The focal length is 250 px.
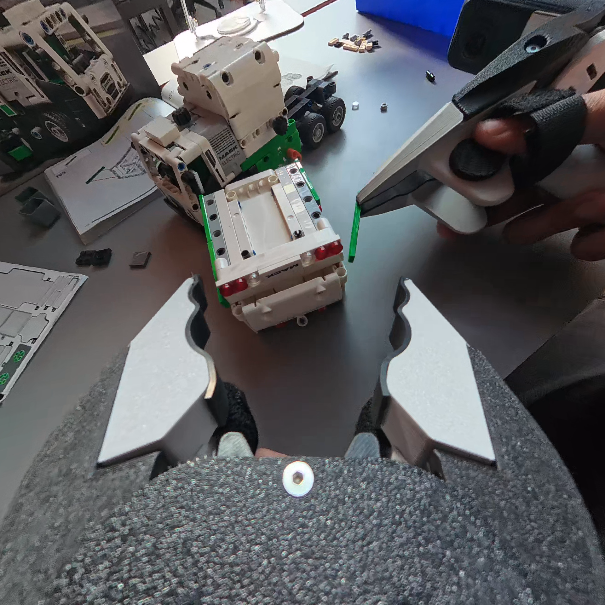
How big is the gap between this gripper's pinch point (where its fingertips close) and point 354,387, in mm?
78

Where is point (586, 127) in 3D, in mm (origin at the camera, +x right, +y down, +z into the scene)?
(127, -78, 113)

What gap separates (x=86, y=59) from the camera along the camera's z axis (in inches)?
12.31

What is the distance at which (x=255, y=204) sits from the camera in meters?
0.18

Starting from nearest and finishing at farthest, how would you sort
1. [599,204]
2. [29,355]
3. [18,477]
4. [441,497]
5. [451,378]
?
[441,497], [451,378], [599,204], [18,477], [29,355]

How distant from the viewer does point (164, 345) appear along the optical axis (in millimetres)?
86

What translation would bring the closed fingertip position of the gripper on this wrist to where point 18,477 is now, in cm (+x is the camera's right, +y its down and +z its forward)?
(-19.2, 13.3, 1.9)

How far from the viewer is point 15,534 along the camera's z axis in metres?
0.04

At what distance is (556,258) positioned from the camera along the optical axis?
0.591 ft

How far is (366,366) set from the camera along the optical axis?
16.9 centimetres

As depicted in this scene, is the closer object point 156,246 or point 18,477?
point 18,477

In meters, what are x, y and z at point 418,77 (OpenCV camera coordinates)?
(0.141, -0.273, 0.308)

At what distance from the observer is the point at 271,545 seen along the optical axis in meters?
0.04

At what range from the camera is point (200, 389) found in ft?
0.23

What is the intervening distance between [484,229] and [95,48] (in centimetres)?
48.6

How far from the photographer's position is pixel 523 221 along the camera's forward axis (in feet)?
0.54

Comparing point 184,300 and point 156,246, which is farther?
point 156,246

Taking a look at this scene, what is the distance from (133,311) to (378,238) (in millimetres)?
218

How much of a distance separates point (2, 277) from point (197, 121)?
0.27m

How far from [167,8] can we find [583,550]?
218.6cm

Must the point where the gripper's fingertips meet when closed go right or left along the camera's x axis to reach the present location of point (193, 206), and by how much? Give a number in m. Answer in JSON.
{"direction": "left", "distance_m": 0.090}

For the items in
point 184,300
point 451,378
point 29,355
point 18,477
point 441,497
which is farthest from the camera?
point 29,355

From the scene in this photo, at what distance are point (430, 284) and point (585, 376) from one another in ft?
0.45

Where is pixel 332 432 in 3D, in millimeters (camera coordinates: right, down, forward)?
(19, 79, 155)

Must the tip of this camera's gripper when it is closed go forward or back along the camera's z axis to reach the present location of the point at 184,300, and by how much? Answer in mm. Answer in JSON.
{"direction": "back", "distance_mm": 44}

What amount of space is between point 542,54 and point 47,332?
1.247 ft

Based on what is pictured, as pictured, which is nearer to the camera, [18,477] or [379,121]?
[18,477]
